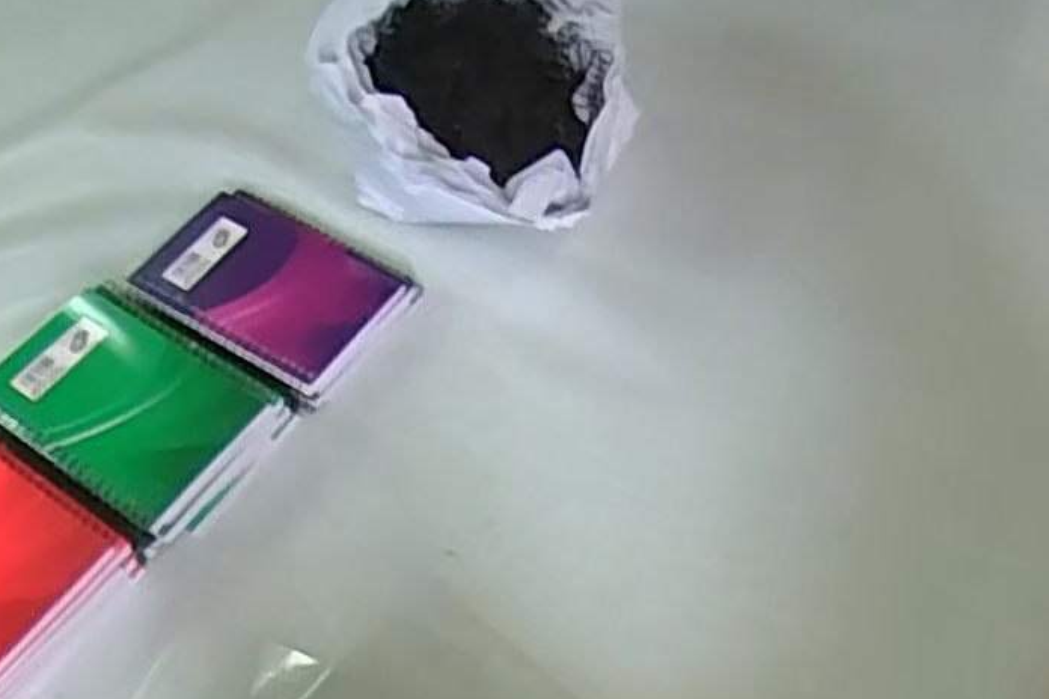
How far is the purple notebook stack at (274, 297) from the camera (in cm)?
61.0
